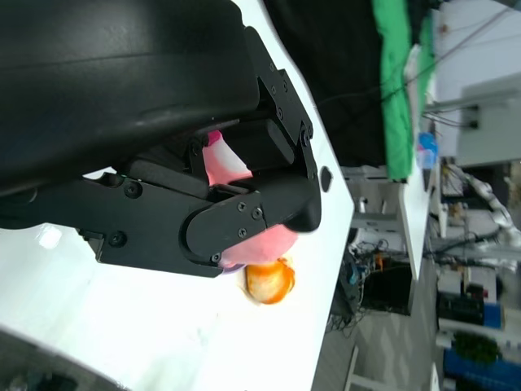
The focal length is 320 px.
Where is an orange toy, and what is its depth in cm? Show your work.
Location: (269, 281)
Edge pixels: (245, 287), (295, 277)
Apparent size = sqrt((295 - 245)**2 + (287 - 277)**2) = 51 px
Physical size ~ 7.9 cm
Depth = focal length * physical size / apparent size = 320 * 7.9 / 51 = 49.6 cm
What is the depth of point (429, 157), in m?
1.46
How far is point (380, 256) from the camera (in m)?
2.97
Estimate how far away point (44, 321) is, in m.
0.25
